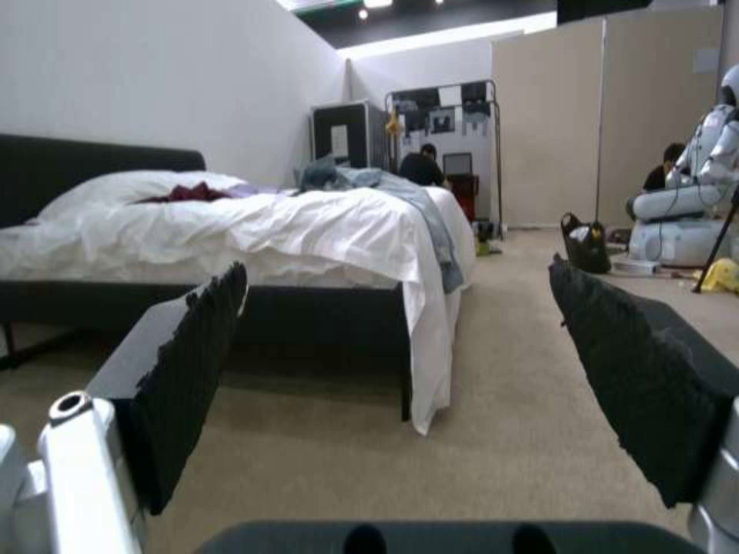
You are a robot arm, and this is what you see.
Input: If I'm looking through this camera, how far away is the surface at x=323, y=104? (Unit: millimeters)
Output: From where the picture was taken, the surface at x=323, y=104 is about 5404 mm away.
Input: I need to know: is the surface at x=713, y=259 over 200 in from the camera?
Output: no
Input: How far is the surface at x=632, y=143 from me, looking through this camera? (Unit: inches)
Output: The camera sees the surface at x=632, y=143 at a depth of 190.4 in.
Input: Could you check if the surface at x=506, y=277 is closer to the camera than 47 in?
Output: no
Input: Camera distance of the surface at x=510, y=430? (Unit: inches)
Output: Along the camera's viewing axis, the surface at x=510, y=430 is 45.8 in out.
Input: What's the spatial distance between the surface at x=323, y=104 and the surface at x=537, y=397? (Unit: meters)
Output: Between the surface at x=323, y=104 and the surface at x=537, y=397, the distance is 4.800 m.
